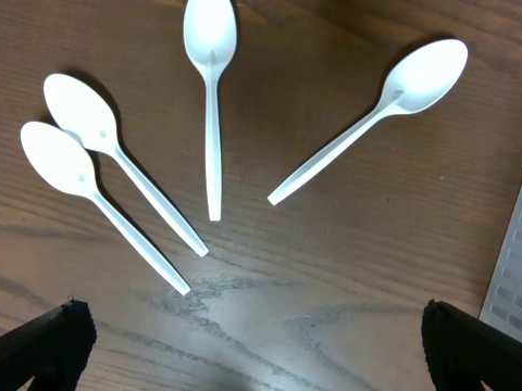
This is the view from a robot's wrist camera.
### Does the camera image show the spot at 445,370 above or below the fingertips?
below

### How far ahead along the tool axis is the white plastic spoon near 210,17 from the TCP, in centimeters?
20.3

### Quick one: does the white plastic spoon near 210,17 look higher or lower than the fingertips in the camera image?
higher

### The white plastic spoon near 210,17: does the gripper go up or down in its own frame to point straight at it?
up

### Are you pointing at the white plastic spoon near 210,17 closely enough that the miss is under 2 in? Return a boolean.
false

